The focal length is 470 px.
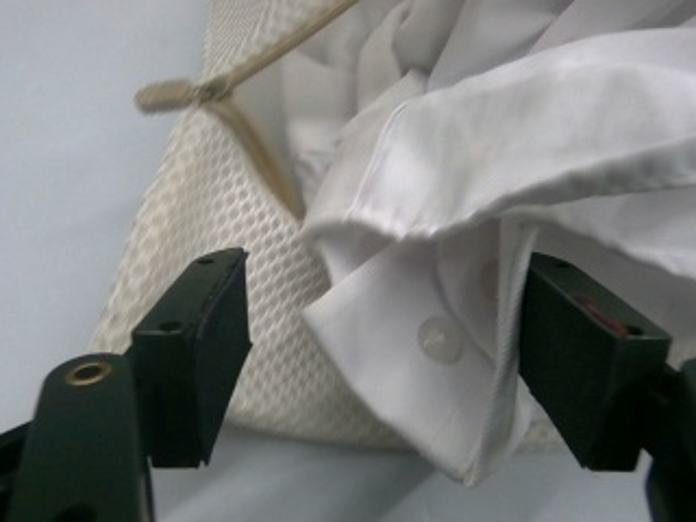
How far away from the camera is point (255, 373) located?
123 mm

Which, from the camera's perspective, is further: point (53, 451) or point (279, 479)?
point (279, 479)

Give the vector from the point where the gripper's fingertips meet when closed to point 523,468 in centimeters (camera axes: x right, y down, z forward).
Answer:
(4.1, 4.9, 1.5)

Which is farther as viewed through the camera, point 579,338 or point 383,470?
point 383,470

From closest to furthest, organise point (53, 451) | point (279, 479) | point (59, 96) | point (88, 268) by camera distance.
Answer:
point (53, 451)
point (279, 479)
point (88, 268)
point (59, 96)

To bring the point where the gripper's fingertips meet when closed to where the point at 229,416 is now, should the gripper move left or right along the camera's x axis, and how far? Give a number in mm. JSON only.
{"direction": "left", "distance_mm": 38}

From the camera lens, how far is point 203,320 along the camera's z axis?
72 mm

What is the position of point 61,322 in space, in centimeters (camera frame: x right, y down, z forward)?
(-8.7, 1.9, 14.1)

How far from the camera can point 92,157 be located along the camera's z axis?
0.186 metres

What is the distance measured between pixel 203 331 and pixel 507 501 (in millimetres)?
97

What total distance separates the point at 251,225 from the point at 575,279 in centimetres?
7.6

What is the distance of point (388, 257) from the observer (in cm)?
9.5

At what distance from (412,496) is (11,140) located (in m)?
0.201

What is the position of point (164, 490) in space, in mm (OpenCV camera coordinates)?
(-46, 57, 116)

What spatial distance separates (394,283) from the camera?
0.095 metres

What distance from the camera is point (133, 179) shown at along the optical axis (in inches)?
7.02

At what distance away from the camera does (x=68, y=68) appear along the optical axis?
0.222m

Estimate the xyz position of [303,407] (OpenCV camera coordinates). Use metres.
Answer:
(-0.012, 0.040, 0.128)

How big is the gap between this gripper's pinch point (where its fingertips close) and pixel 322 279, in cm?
1.7

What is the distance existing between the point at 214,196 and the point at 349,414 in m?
0.069

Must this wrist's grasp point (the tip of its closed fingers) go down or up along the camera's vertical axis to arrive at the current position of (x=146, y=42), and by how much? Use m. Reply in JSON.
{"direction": "up", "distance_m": 0.121}

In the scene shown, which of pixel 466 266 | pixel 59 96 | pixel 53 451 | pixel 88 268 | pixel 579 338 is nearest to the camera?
pixel 53 451

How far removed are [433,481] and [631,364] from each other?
75 millimetres

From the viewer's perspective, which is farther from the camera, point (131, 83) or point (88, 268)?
point (131, 83)

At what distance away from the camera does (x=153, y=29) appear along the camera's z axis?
0.249 m

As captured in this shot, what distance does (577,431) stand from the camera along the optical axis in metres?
0.075

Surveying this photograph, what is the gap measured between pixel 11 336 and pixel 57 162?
0.079 metres
